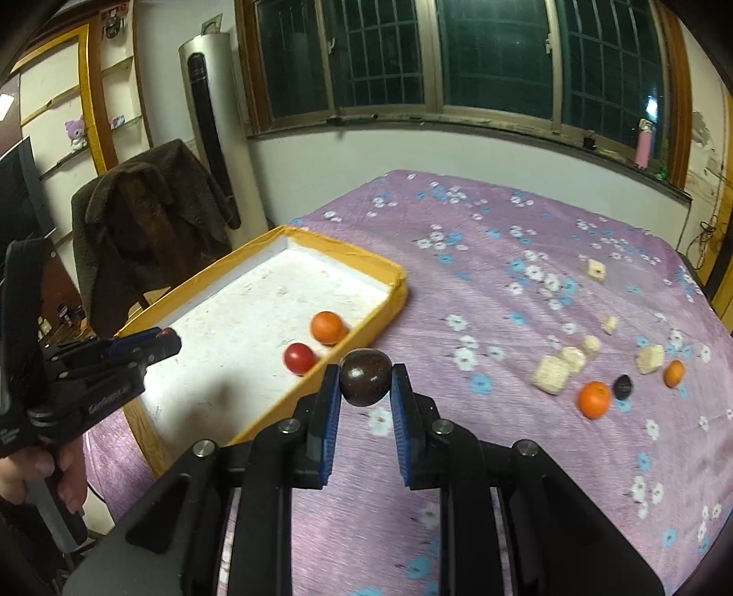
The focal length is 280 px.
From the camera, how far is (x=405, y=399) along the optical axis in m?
0.087

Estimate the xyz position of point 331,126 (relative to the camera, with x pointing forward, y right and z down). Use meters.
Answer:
(1.340, -0.175, -0.972)

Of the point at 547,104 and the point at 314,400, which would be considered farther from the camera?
the point at 547,104

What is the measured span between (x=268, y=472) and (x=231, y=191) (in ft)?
6.211

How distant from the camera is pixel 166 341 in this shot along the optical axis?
18.2cm

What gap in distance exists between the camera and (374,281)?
32.7 cm

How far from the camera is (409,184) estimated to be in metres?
0.583

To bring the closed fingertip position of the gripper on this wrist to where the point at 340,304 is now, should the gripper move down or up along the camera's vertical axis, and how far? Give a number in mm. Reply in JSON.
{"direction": "up", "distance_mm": 35}

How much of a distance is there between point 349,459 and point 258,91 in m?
2.112

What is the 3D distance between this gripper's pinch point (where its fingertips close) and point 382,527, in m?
0.114

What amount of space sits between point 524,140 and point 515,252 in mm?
949

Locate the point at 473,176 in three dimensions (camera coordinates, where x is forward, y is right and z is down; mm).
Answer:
(1132, 508, -578)

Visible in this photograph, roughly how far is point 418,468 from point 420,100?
62.67 inches

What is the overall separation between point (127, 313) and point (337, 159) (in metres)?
1.307

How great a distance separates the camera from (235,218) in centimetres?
165.5

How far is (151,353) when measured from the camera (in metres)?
0.147

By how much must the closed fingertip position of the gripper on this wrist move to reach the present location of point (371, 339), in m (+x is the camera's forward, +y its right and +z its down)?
(0.138, 0.007, -0.002)

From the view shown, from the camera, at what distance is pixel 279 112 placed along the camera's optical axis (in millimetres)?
1575

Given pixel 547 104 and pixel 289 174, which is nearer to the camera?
pixel 547 104

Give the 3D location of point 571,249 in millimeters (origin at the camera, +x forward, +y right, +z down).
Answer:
(367, 346, -87)

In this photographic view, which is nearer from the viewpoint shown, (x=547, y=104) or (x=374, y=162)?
(x=547, y=104)

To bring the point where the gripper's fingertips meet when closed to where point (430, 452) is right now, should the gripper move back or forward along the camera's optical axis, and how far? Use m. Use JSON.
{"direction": "back", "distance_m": 0.062}

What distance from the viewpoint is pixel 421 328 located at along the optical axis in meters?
0.279

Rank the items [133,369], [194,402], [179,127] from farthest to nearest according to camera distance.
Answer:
1. [179,127]
2. [194,402]
3. [133,369]

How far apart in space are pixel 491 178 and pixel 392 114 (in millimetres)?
598

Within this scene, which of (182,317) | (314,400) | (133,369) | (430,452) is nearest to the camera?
(430,452)

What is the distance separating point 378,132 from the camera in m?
1.238
